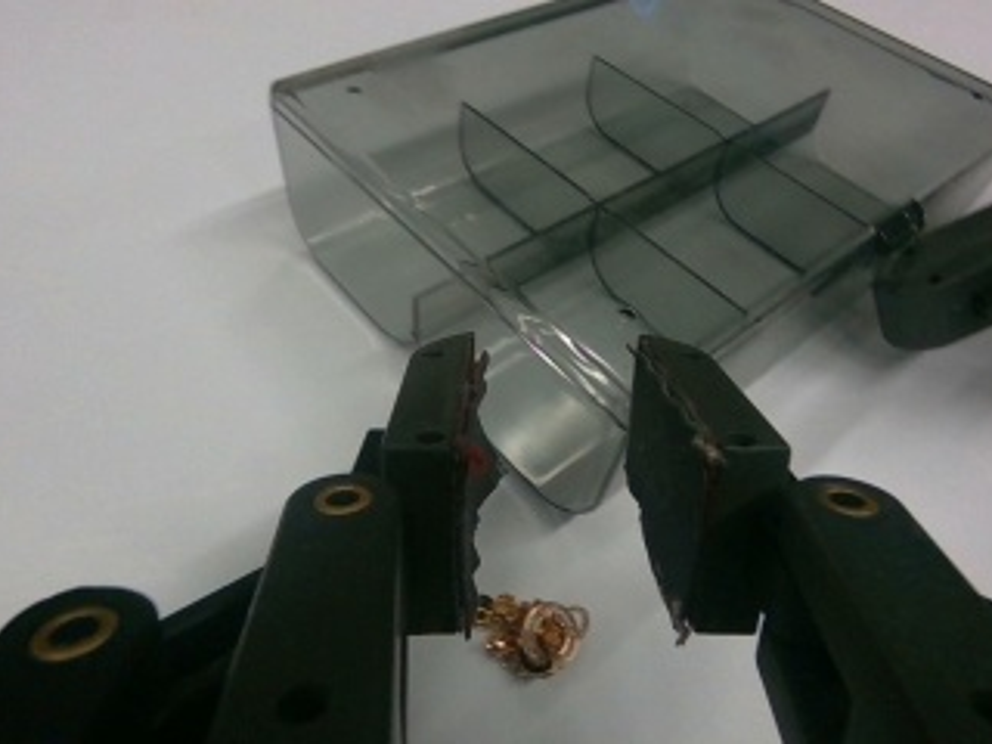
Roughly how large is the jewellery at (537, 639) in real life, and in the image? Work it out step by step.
Physical span ≈ 1.8 cm
Endpoints: (489, 631), (578, 646)
Apparent span = √((578 - 489)² + (646 - 631)²) = 90 px
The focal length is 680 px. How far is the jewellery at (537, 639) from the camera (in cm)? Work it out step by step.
Distance from the camera = focal length · physical span / apparent span = 680 · 1.8 / 90 = 13.6 cm
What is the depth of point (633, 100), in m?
0.229
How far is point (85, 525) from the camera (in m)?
0.142
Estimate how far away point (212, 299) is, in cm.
18.5
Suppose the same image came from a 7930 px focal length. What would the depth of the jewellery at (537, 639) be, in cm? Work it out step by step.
Distance from the camera = focal length · physical span / apparent span = 7930 · 1.8 / 90 = 158.6 cm
